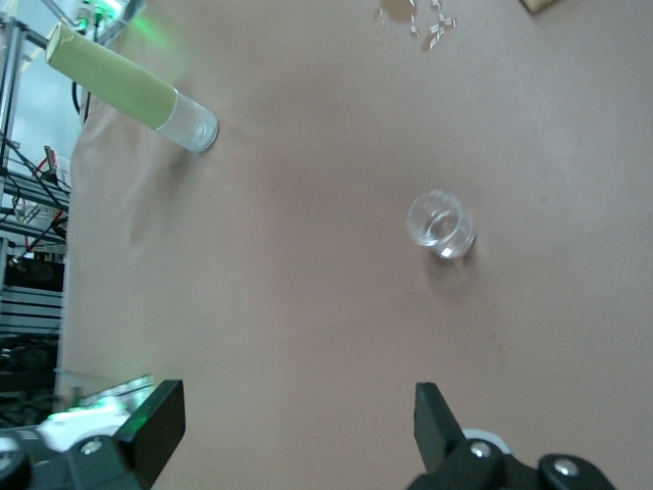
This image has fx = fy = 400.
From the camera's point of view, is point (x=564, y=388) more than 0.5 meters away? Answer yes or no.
No.
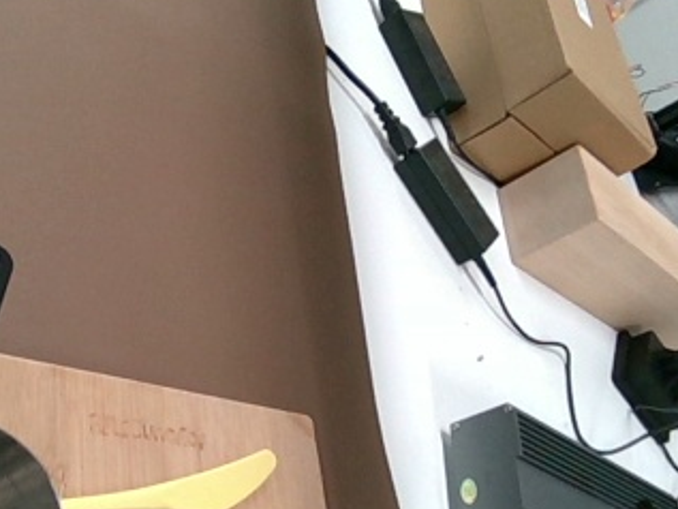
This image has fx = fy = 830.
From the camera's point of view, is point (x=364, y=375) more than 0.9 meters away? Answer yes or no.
No.
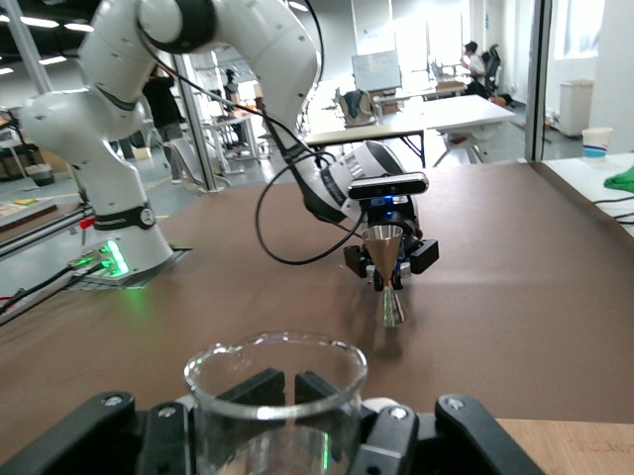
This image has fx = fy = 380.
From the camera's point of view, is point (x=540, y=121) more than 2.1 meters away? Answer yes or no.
No.
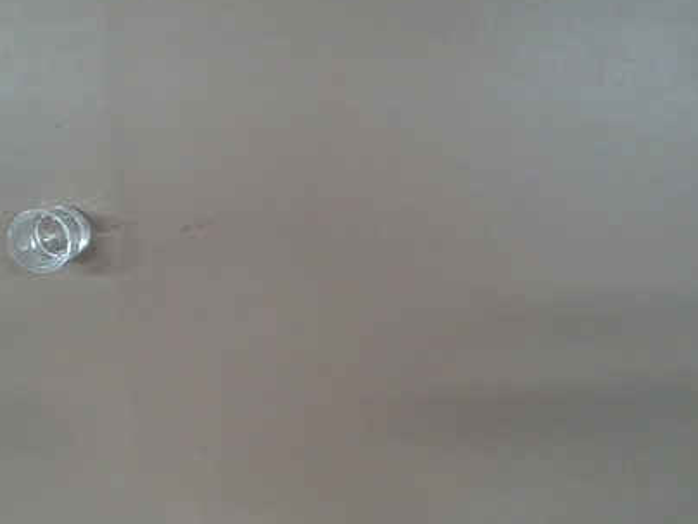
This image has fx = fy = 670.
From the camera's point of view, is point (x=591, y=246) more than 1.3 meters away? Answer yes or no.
No.
